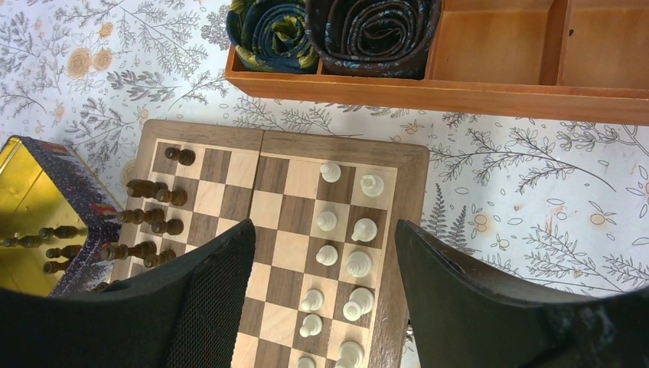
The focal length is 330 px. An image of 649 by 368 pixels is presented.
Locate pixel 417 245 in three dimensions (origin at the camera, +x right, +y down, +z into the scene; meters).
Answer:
(0.031, 0.020, 0.114)

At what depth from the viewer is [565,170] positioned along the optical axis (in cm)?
24.7

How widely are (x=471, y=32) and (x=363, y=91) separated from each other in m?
0.107

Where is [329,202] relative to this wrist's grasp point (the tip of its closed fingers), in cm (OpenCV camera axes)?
(0.2, -0.6, 12.2)

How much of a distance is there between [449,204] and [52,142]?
475mm

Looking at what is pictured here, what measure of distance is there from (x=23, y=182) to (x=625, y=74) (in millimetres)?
614

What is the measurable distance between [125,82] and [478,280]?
0.441 m

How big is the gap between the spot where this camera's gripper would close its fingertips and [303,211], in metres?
0.129

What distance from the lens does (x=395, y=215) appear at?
0.256 m

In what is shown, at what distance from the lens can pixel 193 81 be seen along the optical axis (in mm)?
359

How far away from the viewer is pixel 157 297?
6.5 cm

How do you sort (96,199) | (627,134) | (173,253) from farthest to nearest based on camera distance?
(96,199) → (173,253) → (627,134)

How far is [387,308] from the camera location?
0.821 feet

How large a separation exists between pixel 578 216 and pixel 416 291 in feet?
0.653

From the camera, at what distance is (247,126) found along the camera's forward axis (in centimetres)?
33.2

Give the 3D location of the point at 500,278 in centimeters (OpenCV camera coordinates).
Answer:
(4.3, 2.2, 8.1)

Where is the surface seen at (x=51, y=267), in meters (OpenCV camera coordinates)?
(-0.288, 0.084, 0.342)

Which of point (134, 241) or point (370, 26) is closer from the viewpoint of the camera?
point (370, 26)

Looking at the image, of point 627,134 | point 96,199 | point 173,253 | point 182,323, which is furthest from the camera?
point 96,199

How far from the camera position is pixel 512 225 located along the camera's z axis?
25.3 centimetres

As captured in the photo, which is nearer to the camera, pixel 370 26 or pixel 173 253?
pixel 370 26

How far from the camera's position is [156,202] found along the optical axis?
32.5cm

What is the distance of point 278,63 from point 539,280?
25.8 centimetres

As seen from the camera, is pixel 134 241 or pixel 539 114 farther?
pixel 134 241

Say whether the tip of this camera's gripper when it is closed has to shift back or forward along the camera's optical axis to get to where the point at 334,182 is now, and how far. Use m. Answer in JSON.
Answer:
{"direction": "forward", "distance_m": 0.123}

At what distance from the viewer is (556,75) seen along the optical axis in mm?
217

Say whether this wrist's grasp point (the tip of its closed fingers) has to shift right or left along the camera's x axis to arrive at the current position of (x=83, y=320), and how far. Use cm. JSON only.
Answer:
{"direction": "left", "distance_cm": 3.4}
